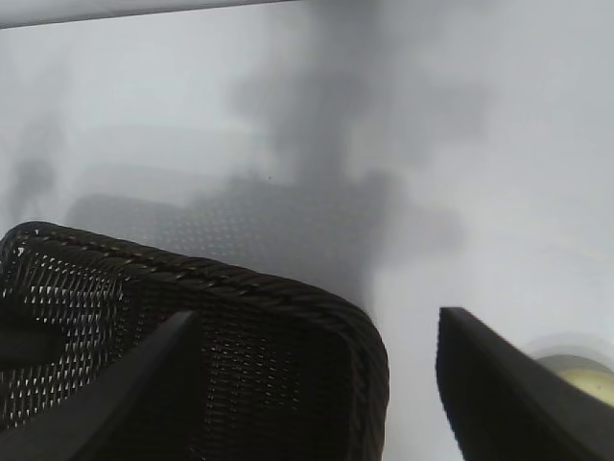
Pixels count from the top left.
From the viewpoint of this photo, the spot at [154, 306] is 387 mm away.
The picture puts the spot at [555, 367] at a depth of 275 mm.
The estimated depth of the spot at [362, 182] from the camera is 341 mm.
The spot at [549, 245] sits 288 mm from the camera.
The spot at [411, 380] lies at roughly 305 mm from the camera.
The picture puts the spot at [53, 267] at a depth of 361 mm.
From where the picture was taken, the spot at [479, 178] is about 310 mm away.
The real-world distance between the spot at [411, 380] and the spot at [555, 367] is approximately 82 mm.
